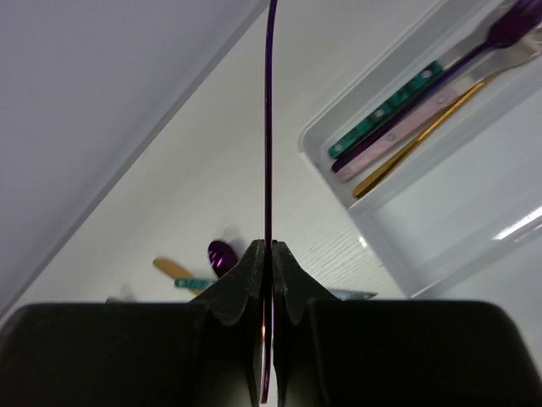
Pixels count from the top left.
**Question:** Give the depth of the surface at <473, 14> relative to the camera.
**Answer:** 261 mm

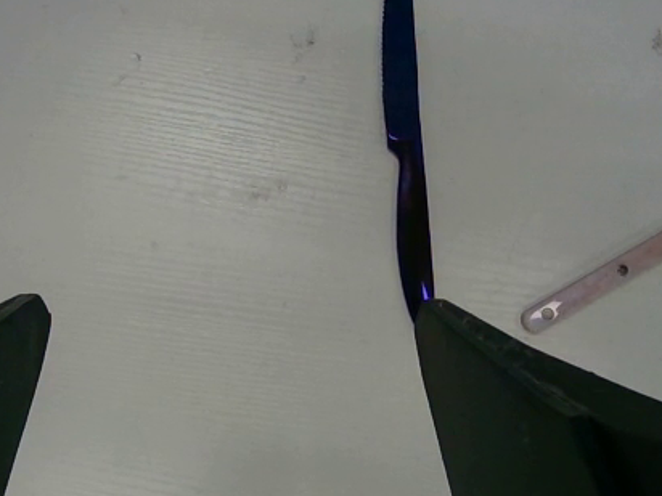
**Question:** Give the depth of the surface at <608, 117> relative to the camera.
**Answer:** 354 mm

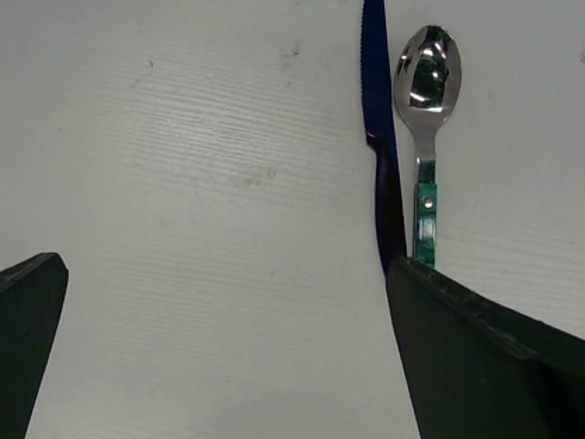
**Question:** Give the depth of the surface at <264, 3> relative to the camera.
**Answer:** 358 mm

